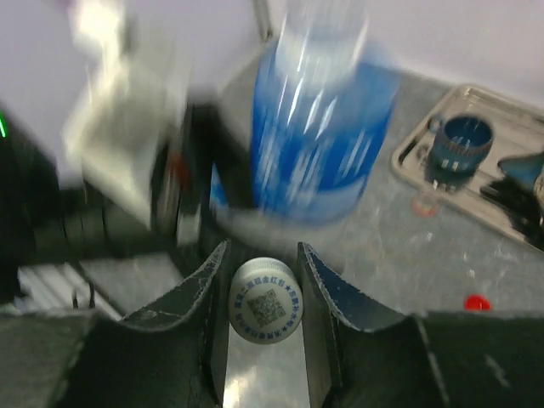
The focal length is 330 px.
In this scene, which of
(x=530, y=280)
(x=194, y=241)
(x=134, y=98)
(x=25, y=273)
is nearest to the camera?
(x=134, y=98)

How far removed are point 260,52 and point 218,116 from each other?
2.293ft

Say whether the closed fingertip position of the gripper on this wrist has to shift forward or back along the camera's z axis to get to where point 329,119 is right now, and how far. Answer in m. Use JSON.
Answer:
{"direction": "back", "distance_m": 0.022}

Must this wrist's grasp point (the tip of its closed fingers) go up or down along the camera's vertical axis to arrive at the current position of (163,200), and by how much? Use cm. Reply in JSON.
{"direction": "up", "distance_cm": 2.3}

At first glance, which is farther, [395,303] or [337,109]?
[395,303]

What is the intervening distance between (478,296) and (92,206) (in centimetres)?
48.7

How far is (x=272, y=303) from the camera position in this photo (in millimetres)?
106

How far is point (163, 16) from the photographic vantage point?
64.7 centimetres

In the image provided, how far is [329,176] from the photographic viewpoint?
0.448 ft

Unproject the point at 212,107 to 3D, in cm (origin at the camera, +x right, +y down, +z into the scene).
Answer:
(-3.5, -5.9, 20.2)

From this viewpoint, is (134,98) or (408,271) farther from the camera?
(408,271)

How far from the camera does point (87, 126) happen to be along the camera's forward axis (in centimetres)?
11.6

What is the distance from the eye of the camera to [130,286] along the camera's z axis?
0.55 meters

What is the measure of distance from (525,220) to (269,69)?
0.54 m

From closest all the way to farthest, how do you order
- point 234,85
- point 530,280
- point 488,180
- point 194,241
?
point 194,241
point 530,280
point 488,180
point 234,85

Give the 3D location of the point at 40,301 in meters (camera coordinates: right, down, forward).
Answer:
(-0.391, 0.164, 0.558)

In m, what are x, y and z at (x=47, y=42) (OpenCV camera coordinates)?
(-0.348, -0.252, 0.512)

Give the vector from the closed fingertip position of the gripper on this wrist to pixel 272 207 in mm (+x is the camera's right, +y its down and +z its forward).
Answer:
(3, -19, 11)

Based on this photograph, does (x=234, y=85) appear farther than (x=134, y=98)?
Yes

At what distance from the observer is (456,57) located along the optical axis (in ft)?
2.10

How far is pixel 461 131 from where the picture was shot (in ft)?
1.80

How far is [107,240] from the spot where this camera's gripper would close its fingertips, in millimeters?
97

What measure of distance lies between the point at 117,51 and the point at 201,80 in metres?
0.73

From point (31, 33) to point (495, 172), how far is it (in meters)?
0.76

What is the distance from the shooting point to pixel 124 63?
117mm

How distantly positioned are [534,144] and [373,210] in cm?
30.1

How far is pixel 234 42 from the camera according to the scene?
2.719ft
